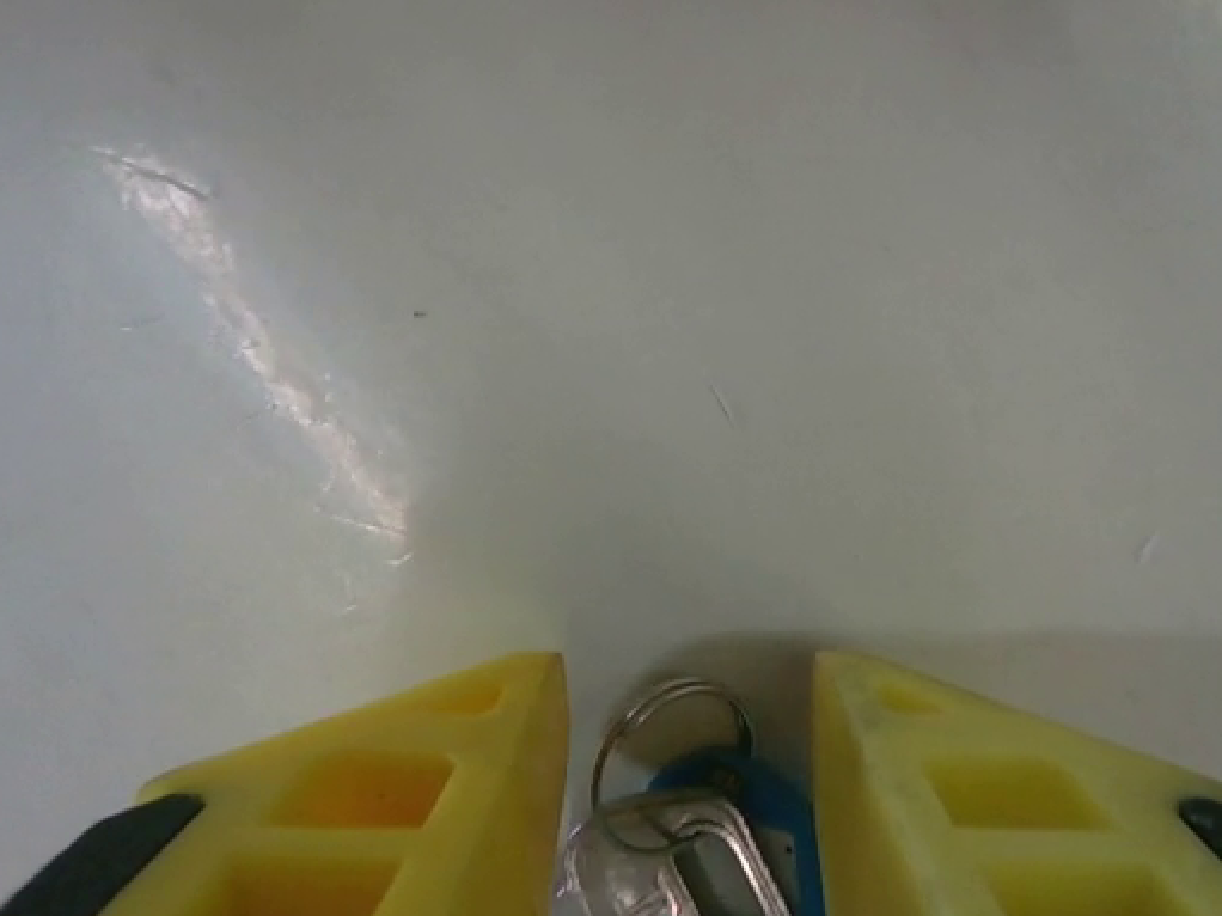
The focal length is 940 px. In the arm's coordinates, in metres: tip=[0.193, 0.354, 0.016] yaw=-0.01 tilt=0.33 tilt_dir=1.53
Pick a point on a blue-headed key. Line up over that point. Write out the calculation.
Blue-headed key: pixel (759, 814)
Spot straight below the gripper: (690, 689)
Error right in the picture ~ 0.007 m
Error up in the picture ~ -0.013 m
Picture right, in the arm's axes = (cos(yaw), sin(yaw)) = (cos(-0.01), sin(-0.01)) = (1.000, -0.010)
Picture up, in the arm's axes = (-sin(yaw), cos(yaw)) = (0.010, 1.000)
Move = error right * picture right + error up * picture up = 0.007 * (1.000, -0.010) + (-0.013) * (0.010, 1.000) = (0.007, -0.013) m
New position = tip + move = (0.193, 0.354) + (0.007, -0.013) = (0.200, 0.341) m
Distance to move = sqrt(0.007**2 + (-0.013)**2) = 0.015 m
Lined up before moving (within 0.02 m)? 0.015 < 0.02, so yes
